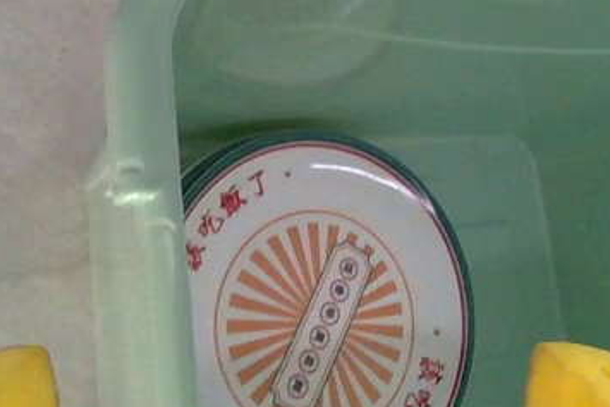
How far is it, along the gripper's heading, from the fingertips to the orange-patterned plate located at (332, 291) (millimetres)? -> roughly 202 millimetres
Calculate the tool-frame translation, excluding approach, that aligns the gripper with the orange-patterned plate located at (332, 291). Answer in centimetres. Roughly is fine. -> 2 centimetres right, 15 centimetres down
